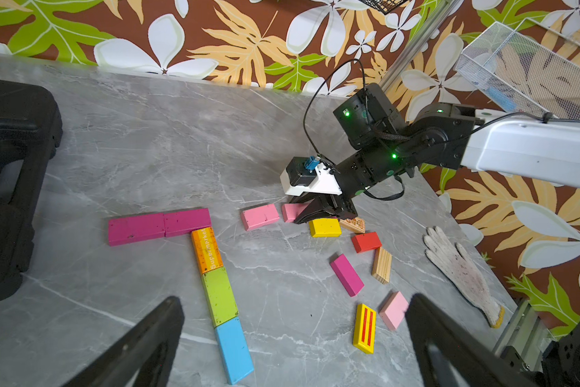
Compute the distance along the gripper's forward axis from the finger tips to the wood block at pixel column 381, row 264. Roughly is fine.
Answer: Approx. 26 cm.
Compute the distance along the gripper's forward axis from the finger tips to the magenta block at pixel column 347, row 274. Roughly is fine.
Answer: Approx. 22 cm.
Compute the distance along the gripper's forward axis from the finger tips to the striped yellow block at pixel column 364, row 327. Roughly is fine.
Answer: Approx. 16 cm.
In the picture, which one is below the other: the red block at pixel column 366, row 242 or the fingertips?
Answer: The fingertips.
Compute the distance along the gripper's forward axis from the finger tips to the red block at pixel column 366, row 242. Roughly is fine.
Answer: Approx. 29 cm.
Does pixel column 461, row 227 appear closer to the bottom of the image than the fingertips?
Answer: No.
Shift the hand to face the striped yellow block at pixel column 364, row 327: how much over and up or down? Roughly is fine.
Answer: 11 cm to the right, then 27 cm down.
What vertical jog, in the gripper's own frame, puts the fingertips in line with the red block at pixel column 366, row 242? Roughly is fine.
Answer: 22 cm down.
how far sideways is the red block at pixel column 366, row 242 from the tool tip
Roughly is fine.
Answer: 14 cm to the right.
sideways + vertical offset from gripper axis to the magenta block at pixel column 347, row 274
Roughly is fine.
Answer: 9 cm to the right, then 23 cm down.
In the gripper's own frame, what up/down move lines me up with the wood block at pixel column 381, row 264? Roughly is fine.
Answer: 25 cm down.
